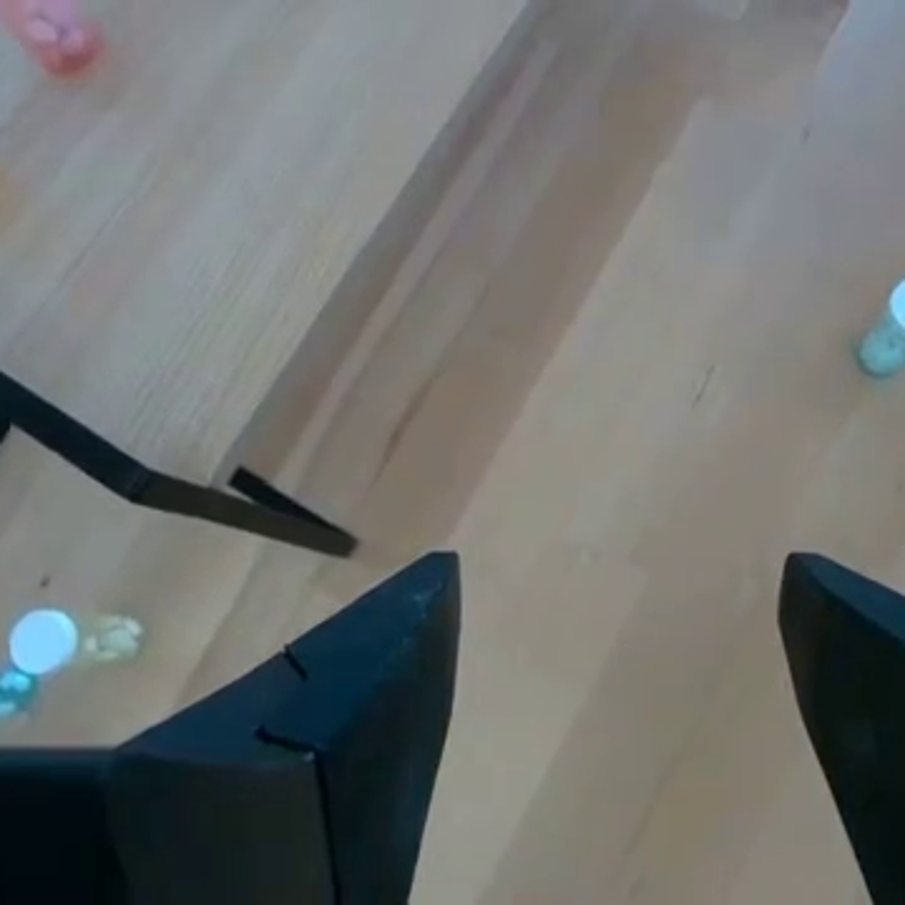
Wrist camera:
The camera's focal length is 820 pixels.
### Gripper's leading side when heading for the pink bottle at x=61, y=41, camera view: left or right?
left

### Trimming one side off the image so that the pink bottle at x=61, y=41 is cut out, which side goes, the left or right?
left

